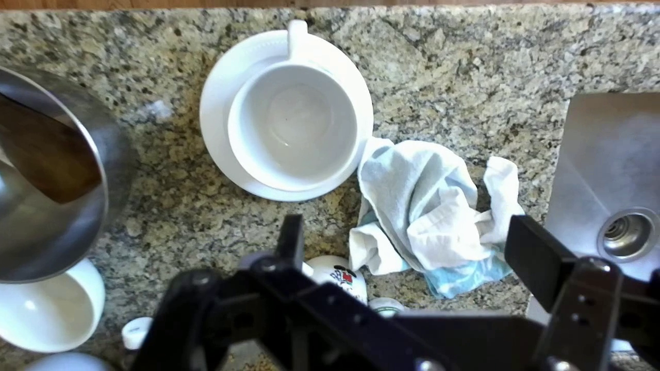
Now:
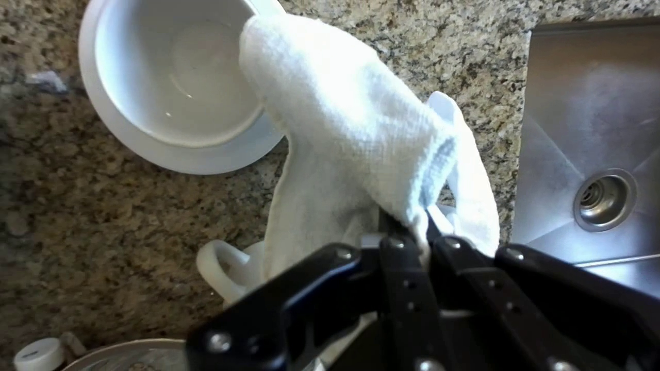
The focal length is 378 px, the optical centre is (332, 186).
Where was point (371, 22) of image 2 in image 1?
[432, 87]
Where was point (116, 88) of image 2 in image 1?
[238, 144]
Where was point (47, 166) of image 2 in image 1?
[162, 185]
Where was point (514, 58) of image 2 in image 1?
[553, 121]
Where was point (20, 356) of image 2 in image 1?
[127, 330]
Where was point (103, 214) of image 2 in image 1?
[200, 225]
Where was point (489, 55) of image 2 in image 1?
[531, 117]
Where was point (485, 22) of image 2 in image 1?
[530, 91]
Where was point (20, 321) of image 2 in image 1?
[126, 302]
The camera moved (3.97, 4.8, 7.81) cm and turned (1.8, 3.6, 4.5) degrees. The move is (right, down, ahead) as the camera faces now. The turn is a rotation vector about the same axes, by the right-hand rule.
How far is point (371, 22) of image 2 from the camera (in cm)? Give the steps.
Match in image 1: (432, 87)
Lens distortion: small
Without the rotation = (432, 87) rotated by (-1.8, -3.6, -4.5) degrees = (399, 94)
Disparity in y = 94 − 22 = 72 px
Pixels from centre = 94 − 186 = -92 px
Depth = (focal length × move down − pixels from centre × move ahead) ÷ disparity = (378 × 4.8 − (-92) × 7.81) ÷ 72 = (1814.4 − (-718.52)) ÷ 72 = 2532.92 ÷ 72 = 35.2 cm
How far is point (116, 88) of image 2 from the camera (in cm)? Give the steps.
Match in image 1: (238, 144)
Lens distortion: small
Without the rotation = (238, 144) rotated by (-1.8, -3.6, -4.5) degrees = (210, 164)
Disparity in x = 210 − 116 = 94 px
Pixels from centre = 210 − 332 = -122 px
Depth = (focal length × move right − pixels from centre × move ahead) ÷ disparity = (378 × 3.97 − (-122) × 7.81) ÷ 94 = (1500.66 − (-952.82)) ÷ 94 = 2453.48 ÷ 94 = 26.1 cm
